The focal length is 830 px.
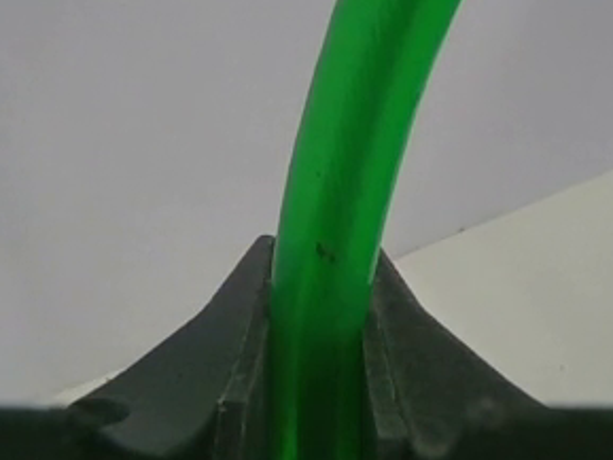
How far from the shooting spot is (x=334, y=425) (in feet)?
0.341

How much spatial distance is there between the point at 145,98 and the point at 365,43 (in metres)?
0.433

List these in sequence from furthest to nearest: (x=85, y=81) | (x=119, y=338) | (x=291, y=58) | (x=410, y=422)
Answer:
1. (x=119, y=338)
2. (x=291, y=58)
3. (x=85, y=81)
4. (x=410, y=422)

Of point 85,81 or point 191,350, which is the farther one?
point 85,81

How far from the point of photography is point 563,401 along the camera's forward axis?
0.622 metres

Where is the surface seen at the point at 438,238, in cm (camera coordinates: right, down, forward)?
(11.7, 0.7, 73.6)

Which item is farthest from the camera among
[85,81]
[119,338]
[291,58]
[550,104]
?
[550,104]

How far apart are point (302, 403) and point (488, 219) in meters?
0.672

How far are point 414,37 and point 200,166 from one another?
1.575 ft

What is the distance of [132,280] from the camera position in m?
0.602

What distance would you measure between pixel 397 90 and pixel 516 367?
0.590 m

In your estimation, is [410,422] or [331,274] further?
[331,274]

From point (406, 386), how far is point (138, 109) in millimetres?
443

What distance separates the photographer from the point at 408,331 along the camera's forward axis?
0.330 ft

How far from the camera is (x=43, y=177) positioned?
0.506m

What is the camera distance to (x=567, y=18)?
62.0 centimetres

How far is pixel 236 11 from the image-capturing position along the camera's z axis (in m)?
0.486

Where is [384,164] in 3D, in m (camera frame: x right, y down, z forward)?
(0.009, -0.007, 0.092)

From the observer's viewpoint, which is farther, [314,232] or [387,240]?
[387,240]

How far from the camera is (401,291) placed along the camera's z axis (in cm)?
11.6

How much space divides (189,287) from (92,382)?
4.21 inches

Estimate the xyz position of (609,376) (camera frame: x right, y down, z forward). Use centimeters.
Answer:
(23.4, 11.2, 63.7)

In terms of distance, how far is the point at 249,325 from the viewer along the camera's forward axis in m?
0.104
